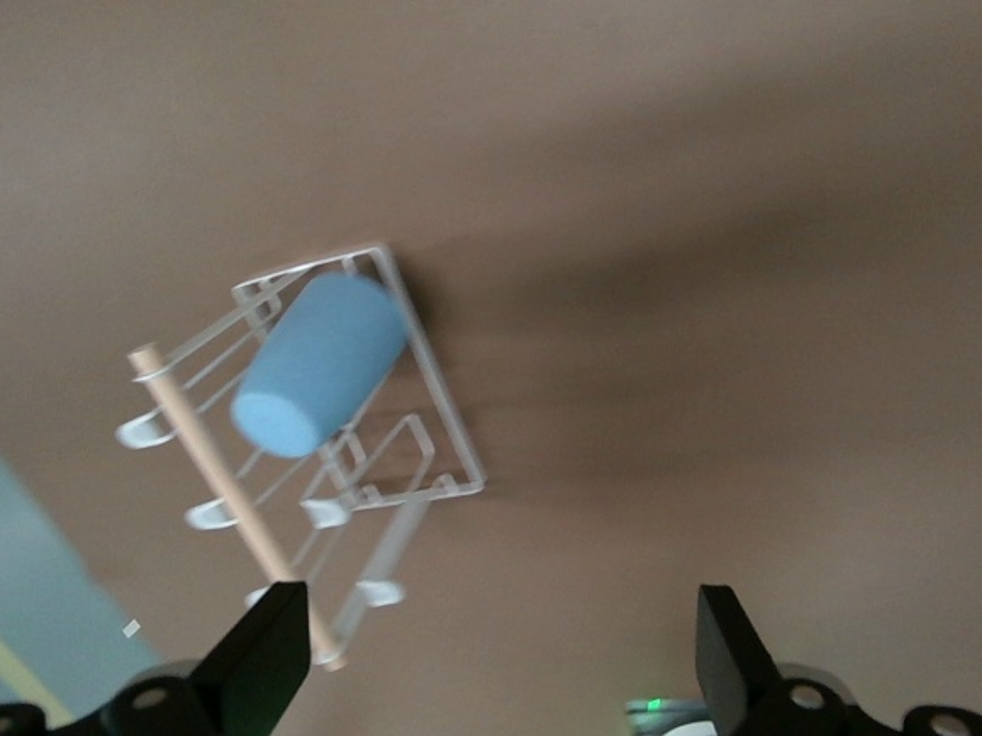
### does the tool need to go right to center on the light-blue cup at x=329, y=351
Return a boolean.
false

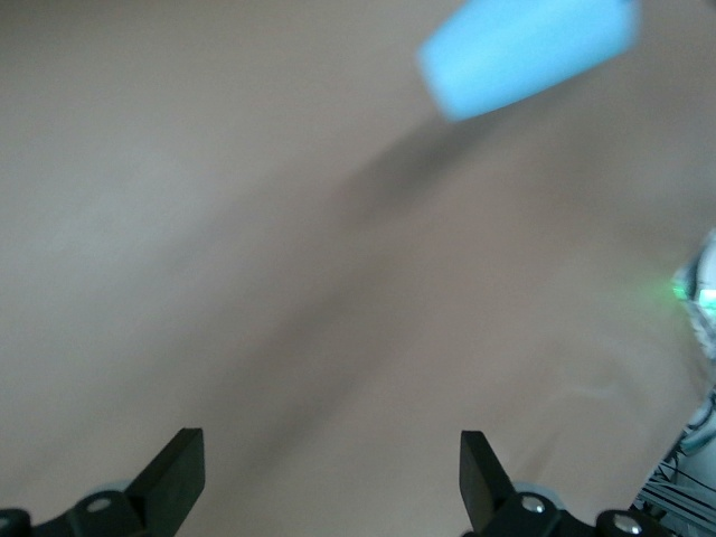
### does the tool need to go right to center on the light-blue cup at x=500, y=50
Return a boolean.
true

